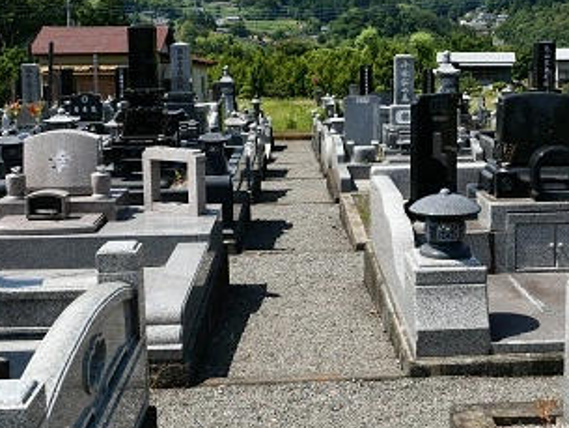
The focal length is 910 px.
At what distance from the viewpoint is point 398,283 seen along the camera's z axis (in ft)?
29.2

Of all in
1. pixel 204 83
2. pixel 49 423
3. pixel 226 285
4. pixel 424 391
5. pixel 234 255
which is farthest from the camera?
pixel 204 83

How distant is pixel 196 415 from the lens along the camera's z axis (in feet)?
23.6

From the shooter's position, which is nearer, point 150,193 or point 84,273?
point 84,273

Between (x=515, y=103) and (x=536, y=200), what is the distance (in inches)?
47.4

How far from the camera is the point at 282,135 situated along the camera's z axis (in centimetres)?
3223

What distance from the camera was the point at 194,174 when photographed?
39.1ft

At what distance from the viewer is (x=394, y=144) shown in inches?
743

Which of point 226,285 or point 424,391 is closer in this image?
point 424,391

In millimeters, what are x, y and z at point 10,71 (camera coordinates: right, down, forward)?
(-15301, -8021, 52591)

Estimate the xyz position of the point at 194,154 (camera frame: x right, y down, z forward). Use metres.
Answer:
(-1.15, -0.78, 12.00)

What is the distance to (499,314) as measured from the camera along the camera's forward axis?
338 inches

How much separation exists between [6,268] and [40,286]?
478 centimetres

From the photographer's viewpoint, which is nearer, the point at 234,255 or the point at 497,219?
the point at 497,219

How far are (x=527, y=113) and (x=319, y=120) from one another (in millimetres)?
17320

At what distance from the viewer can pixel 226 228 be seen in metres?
13.5

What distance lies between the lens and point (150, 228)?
11.2 metres

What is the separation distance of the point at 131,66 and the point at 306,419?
36.1 feet

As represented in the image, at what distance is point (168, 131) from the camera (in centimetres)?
1566

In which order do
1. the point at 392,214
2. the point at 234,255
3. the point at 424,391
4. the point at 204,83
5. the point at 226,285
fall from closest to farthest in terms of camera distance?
the point at 424,391, the point at 392,214, the point at 226,285, the point at 234,255, the point at 204,83

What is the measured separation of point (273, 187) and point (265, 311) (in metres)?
10.2

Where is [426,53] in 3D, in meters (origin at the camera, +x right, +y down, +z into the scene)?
(9.24, -10.47, 58.46)

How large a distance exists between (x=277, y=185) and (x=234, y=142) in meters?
1.70
